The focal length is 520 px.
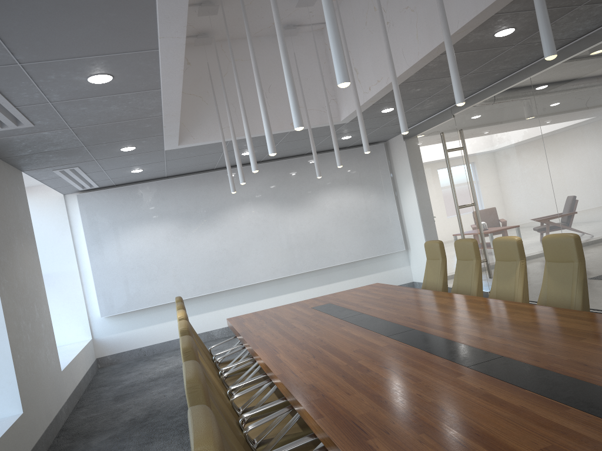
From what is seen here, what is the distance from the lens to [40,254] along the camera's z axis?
399 inches

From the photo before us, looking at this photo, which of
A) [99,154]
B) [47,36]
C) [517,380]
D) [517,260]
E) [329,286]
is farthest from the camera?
[329,286]

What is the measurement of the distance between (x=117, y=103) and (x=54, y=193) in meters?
5.92

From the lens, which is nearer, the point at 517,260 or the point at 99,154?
the point at 517,260

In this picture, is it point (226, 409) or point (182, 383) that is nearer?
point (226, 409)

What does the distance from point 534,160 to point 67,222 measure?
27.8 ft

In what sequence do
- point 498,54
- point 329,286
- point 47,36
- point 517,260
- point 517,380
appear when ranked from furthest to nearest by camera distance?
point 329,286, point 498,54, point 517,260, point 47,36, point 517,380

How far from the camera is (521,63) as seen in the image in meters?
6.96

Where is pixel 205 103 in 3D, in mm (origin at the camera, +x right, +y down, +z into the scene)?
(-1447, -1857, 7899)

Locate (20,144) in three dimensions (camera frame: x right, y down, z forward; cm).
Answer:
(-321, -93, 595)

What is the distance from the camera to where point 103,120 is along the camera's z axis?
566 cm

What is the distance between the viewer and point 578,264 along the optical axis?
462 cm

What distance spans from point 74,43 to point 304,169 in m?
7.87

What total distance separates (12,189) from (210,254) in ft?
14.9

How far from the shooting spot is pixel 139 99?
5.19 meters

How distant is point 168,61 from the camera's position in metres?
4.30

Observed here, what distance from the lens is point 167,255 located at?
34.6 ft

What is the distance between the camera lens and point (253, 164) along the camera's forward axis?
18.6 feet

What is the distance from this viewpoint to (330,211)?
37.5ft

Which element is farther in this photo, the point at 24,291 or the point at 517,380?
the point at 24,291

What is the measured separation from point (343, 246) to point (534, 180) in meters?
4.77

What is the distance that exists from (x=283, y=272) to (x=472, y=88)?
5.33 metres

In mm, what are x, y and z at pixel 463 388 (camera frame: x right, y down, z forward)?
(886, 889, 2842)
